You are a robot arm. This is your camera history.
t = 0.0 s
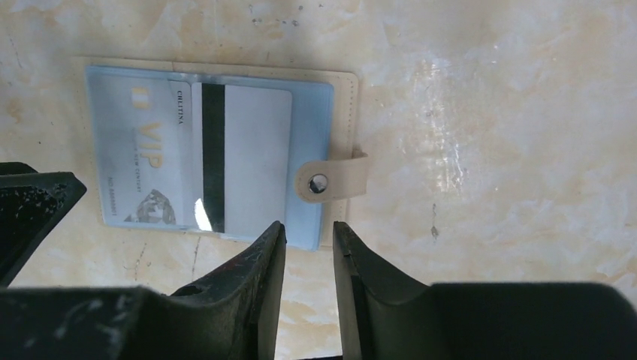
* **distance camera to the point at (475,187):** 0.185m
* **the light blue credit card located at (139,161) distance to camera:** 0.197m
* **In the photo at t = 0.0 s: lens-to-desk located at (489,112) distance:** 0.172m
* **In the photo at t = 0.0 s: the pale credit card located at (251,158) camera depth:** 0.185m
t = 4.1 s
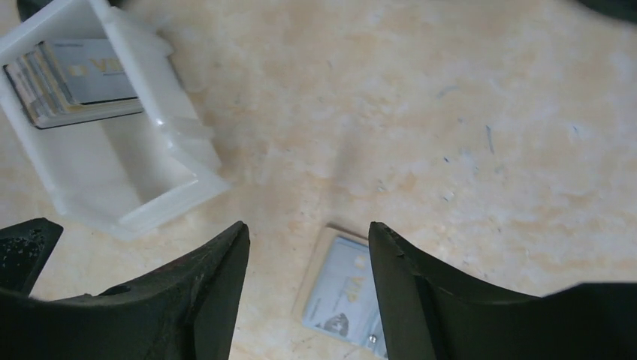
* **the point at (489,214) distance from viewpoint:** 0.281m
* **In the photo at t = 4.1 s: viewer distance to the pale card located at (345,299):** 0.300m
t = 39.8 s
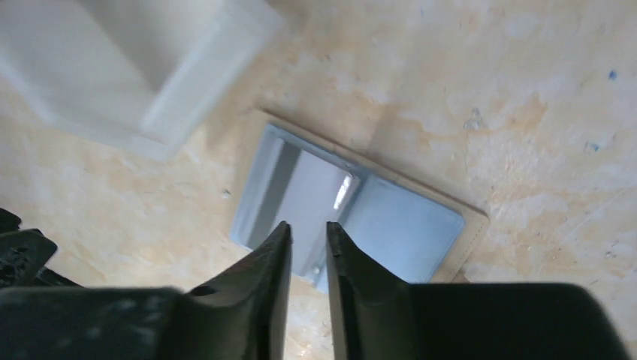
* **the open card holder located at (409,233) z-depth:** 0.196m
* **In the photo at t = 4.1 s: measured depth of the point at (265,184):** 0.309m
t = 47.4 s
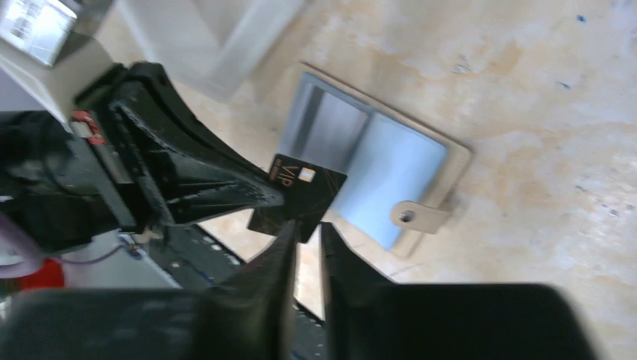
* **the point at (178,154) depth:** 0.203m
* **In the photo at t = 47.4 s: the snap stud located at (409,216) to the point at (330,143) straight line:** 0.091m
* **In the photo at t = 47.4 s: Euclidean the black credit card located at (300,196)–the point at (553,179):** 0.164m
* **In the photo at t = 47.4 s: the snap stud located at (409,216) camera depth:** 0.216m
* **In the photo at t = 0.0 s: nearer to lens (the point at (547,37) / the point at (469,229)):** the point at (547,37)
